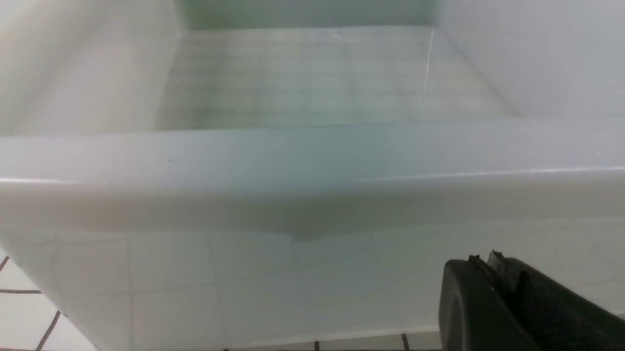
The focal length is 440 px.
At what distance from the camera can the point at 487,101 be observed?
1.454 ft

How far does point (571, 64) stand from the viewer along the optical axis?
1.176 ft

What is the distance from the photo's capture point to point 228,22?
568 mm

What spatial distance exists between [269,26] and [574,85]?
367 mm

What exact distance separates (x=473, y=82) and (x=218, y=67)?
0.908ft

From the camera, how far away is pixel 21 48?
7.50 inches

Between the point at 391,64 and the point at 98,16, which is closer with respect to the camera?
the point at 98,16

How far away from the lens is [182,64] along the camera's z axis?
19.30 inches

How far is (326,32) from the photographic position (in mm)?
569

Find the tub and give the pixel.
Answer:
(312, 161)

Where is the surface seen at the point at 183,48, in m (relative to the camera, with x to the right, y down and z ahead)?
(-0.153, -0.155, 0.519)

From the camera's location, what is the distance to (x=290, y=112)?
0.42 meters

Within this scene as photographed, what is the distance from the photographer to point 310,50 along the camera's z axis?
1.726ft

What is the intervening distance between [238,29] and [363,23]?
165mm

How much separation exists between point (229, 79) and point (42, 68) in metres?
0.27

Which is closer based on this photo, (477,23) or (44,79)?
(44,79)

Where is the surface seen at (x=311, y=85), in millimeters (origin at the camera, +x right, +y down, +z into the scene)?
(-2, -100, 460)

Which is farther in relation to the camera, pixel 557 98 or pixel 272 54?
pixel 272 54
